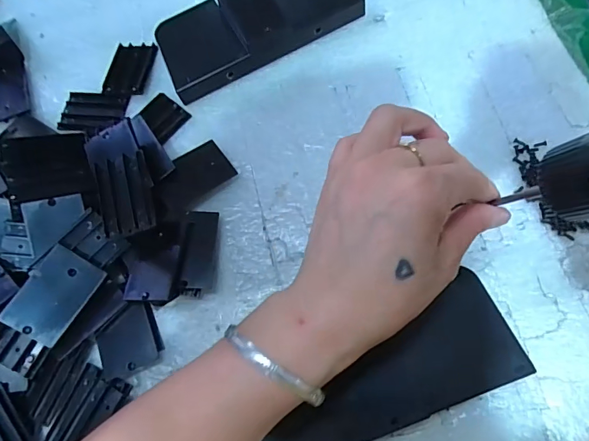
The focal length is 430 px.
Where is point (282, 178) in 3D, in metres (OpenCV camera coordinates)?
(-0.009, -0.031, 0.316)

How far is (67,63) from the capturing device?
0.376m

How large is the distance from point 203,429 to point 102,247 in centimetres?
15.3

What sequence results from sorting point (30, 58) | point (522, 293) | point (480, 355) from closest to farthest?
point (480, 355) < point (522, 293) < point (30, 58)

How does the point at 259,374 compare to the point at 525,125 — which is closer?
the point at 259,374

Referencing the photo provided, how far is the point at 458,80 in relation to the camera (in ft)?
1.066

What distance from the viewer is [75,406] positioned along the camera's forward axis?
271 mm

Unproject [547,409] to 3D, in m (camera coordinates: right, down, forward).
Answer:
(0.145, 0.109, 0.246)

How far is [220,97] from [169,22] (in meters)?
0.076

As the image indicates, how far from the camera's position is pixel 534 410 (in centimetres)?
24.7

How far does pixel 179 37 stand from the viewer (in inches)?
13.67

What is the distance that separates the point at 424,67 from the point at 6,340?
1.140 feet

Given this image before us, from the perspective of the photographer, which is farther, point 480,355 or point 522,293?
point 522,293

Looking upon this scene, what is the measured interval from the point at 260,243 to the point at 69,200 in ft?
0.429

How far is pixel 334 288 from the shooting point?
0.611ft

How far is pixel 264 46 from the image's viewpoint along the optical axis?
1.089 ft

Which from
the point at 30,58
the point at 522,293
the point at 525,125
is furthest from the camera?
the point at 30,58

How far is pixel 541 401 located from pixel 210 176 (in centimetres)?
25.6

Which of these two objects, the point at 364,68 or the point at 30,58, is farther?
the point at 30,58

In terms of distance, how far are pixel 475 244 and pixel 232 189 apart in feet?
0.569

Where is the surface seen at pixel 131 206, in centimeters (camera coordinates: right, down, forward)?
(-10.6, -0.9, 27.8)

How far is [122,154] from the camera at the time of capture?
28.9 cm

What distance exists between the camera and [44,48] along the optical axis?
38.7 centimetres
